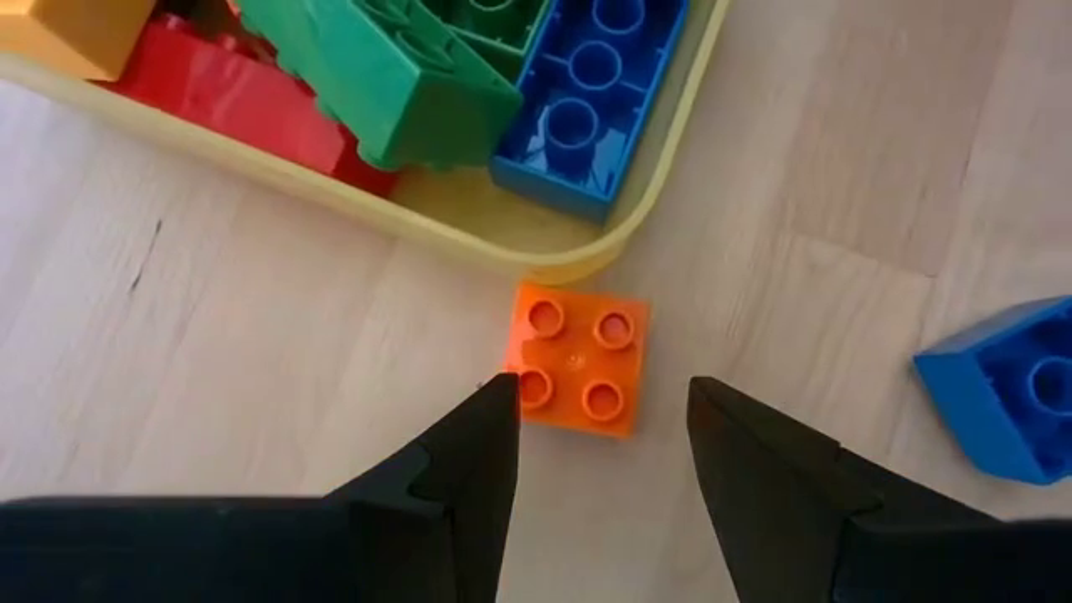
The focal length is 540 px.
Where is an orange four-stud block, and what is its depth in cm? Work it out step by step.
Location: (577, 355)
Edges: (564, 428), (587, 293)
Apparent span = sqrt((587 - 564)^2 + (428 - 293)^2) = 137 px
Physical span: about 3.0 cm
Depth = focal length * physical span / apparent span = 540 * 3.0 / 137 = 11.8 cm
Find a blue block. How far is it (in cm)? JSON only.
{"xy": [1005, 386], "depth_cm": 12.4}
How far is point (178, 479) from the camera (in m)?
0.142
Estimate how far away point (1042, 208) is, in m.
0.148
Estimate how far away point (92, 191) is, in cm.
15.5
